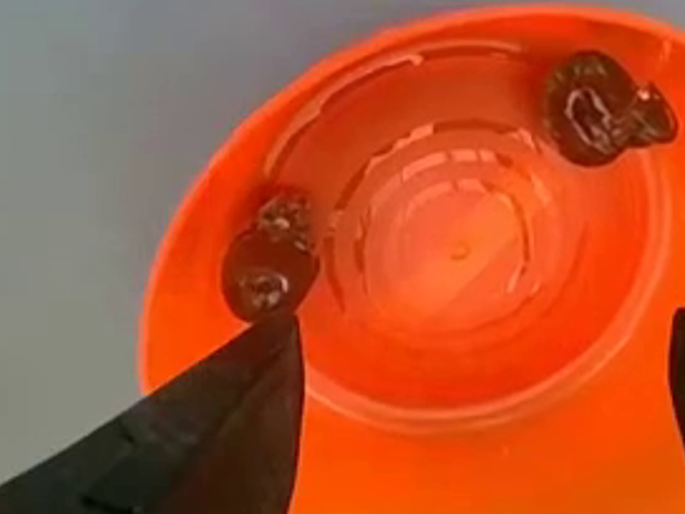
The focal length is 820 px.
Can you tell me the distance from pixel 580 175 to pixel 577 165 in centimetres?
1.4

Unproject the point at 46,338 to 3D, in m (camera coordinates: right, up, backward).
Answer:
(-0.061, -0.017, -0.177)

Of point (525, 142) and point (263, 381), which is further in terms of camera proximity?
point (525, 142)

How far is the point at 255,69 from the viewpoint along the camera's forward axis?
0.154 m

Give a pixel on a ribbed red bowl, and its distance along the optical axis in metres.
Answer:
(635, 391), 0.177 metres

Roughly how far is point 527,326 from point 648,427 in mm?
33

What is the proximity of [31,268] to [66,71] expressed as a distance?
0.041m

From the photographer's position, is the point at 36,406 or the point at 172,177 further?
the point at 36,406

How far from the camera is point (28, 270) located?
170 mm

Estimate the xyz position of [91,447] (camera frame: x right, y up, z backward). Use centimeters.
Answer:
(-2.1, -1.6, -7.1)

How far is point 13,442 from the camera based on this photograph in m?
0.188

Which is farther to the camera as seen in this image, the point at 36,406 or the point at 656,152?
the point at 36,406

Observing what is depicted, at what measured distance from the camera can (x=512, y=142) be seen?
16.1cm

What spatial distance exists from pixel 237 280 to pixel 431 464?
65 millimetres

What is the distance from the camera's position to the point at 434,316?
0.585 feet

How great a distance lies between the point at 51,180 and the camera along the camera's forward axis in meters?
0.162

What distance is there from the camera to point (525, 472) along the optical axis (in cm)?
18.0

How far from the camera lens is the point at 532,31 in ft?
0.468
